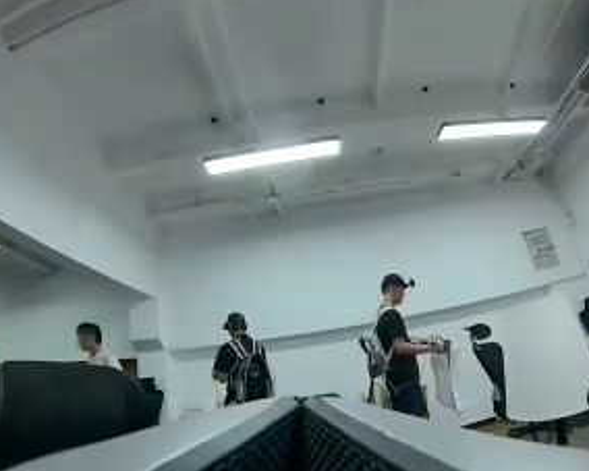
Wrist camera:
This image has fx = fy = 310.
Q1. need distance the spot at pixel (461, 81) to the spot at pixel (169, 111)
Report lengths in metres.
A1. 3.050

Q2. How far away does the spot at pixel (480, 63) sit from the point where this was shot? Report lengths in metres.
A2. 2.710

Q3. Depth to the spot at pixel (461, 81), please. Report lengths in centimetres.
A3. 292.2

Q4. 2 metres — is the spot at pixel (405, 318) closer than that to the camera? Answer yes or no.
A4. no

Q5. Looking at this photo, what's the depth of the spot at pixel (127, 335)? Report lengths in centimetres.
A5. 383.1

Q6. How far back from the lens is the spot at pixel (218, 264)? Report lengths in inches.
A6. 158.9

